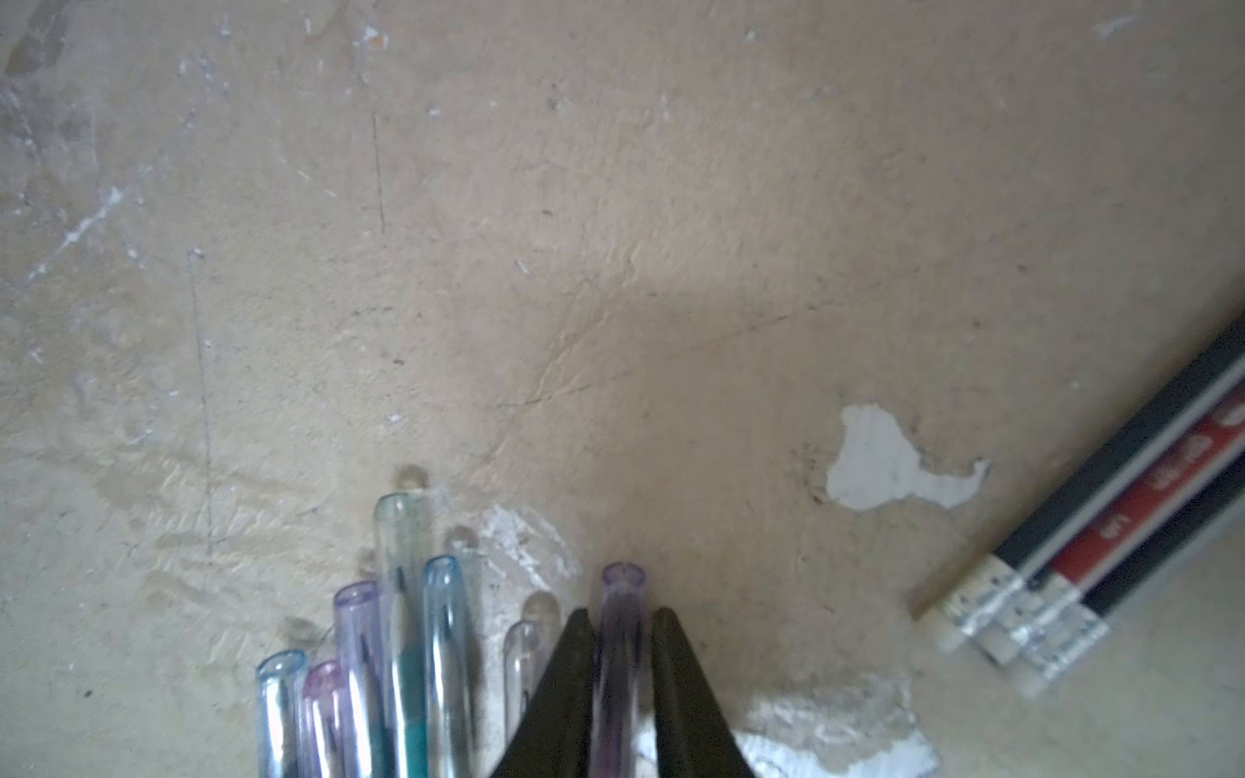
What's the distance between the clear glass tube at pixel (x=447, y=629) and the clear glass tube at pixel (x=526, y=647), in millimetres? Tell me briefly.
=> Around 18 millimeters, point to point.
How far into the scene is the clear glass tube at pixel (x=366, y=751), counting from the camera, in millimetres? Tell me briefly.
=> It's 100 millimeters away.
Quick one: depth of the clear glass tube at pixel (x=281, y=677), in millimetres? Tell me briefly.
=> It's about 104 millimeters away.
